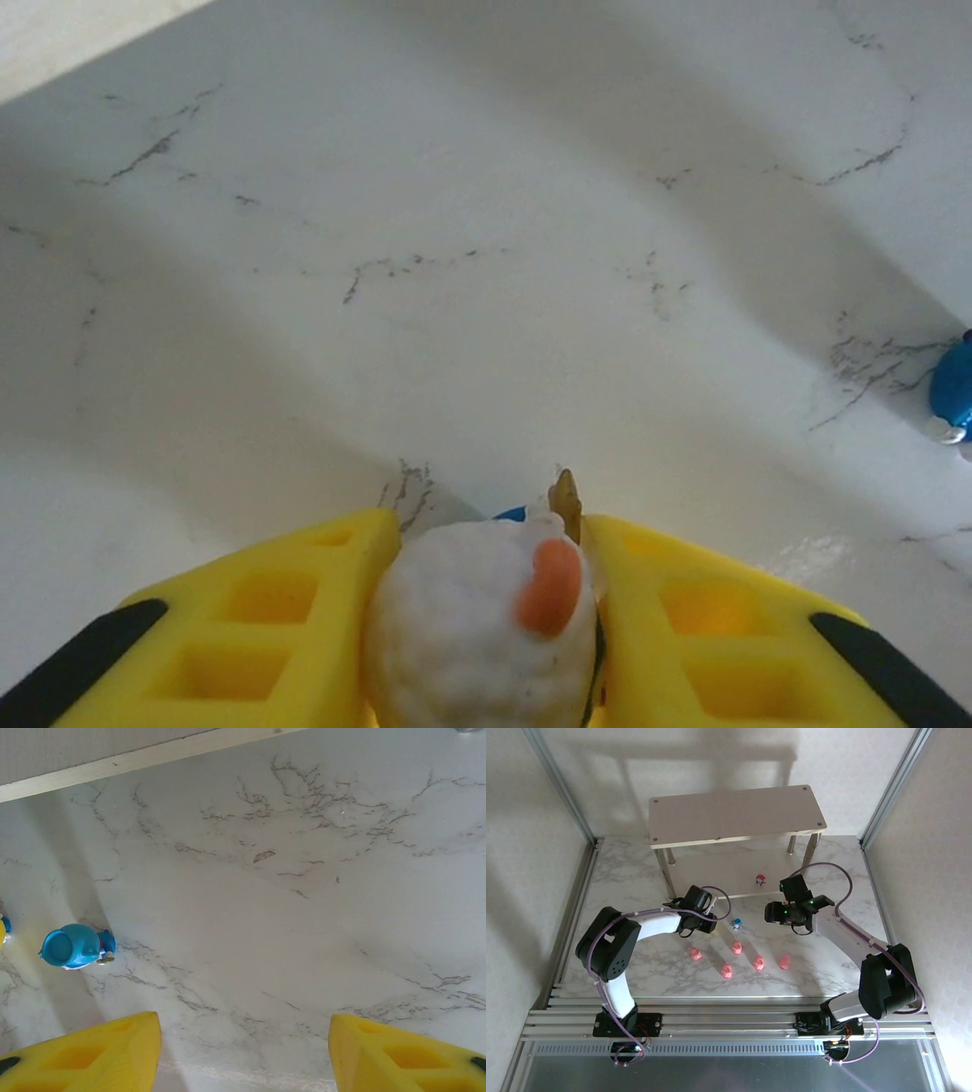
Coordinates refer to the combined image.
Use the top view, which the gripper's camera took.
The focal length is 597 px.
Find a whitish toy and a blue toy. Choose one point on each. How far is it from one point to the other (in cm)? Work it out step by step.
Whitish toy: at (483, 632), depth: about 6.4 cm
Blue toy: at (955, 387), depth: about 10.5 cm
Difference in the image plane: about 8.8 cm
Depth difference = 10.5 - 6.4 = 4.1 cm
Total distance = sqrt(difference in the image plane^2 + depth difference^2) = sqrt(8.8^2 + 4.1^2) = 9.7 cm
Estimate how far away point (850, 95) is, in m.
0.11
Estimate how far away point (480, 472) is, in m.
0.10
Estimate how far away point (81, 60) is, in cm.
9.5
